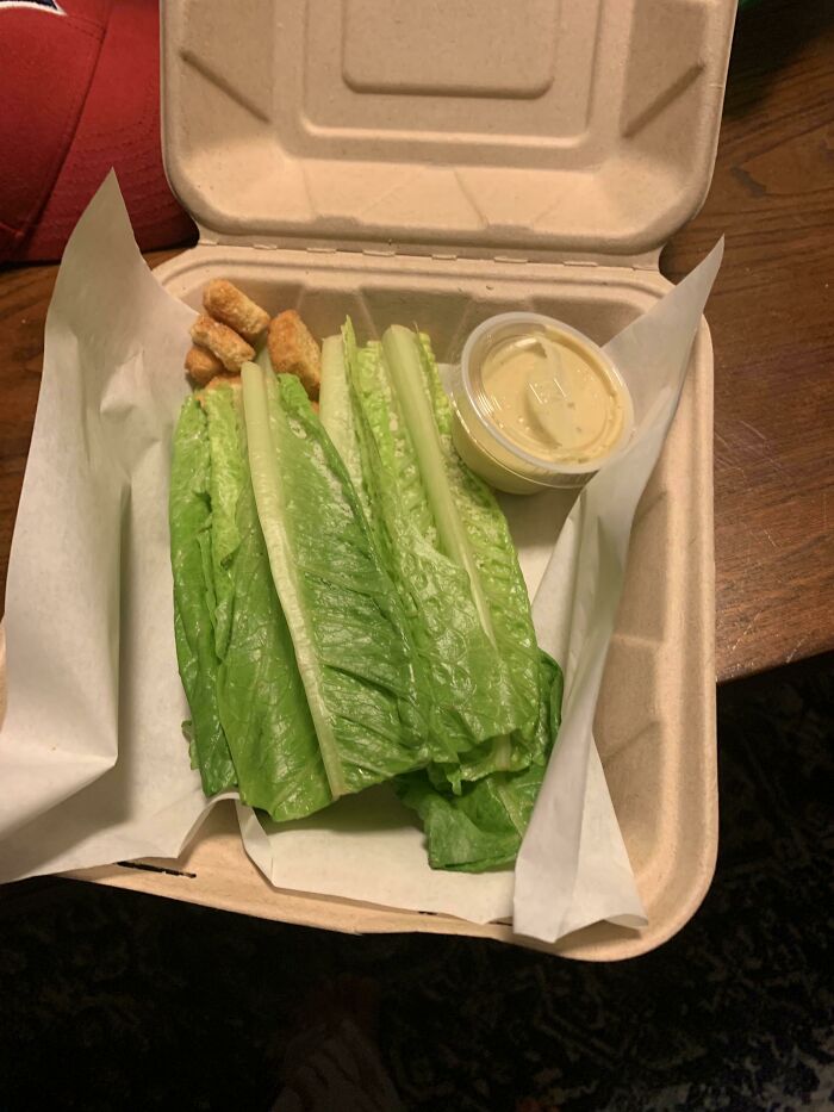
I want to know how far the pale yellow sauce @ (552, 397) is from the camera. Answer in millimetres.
342mm.
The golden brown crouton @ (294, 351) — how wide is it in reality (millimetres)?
19mm.
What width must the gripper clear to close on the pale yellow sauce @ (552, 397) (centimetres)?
5.9cm.
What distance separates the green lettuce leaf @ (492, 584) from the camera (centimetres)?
33.0cm.
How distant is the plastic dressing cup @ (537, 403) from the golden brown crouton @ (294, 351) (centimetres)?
9.6cm.
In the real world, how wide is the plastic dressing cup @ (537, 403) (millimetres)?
69mm.
